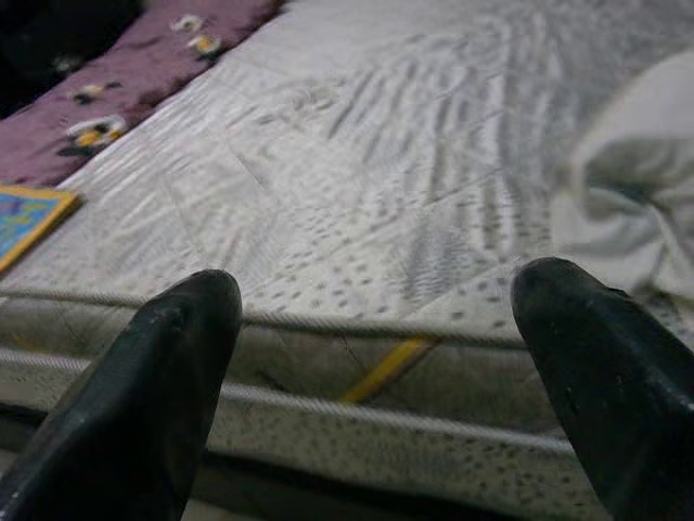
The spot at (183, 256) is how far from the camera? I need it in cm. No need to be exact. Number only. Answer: 44
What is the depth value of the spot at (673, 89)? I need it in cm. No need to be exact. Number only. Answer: 25
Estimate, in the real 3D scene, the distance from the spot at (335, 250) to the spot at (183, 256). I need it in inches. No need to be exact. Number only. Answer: 6
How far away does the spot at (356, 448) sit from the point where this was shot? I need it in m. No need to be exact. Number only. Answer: 0.38
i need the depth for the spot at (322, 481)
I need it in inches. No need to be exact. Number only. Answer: 18
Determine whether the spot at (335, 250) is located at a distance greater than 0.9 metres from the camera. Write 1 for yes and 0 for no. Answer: 0
